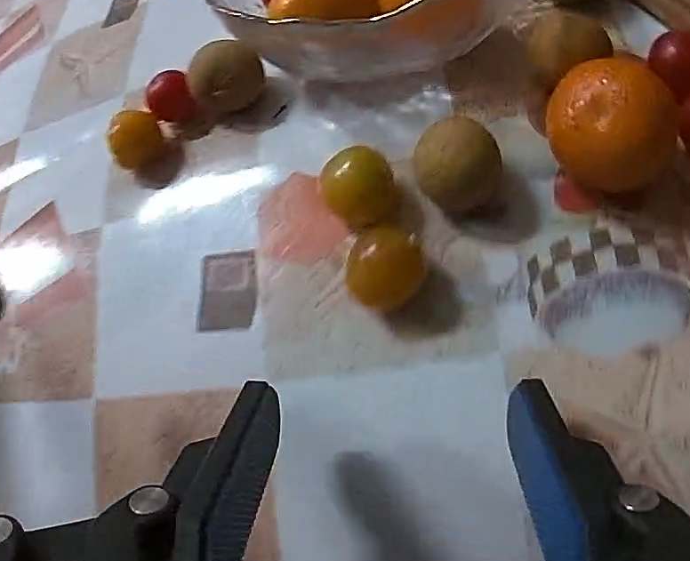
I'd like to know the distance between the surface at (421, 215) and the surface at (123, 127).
11.0 centimeters.

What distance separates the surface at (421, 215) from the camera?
15.8 centimeters.

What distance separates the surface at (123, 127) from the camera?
18.0 centimeters.

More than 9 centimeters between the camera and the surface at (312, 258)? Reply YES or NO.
YES.

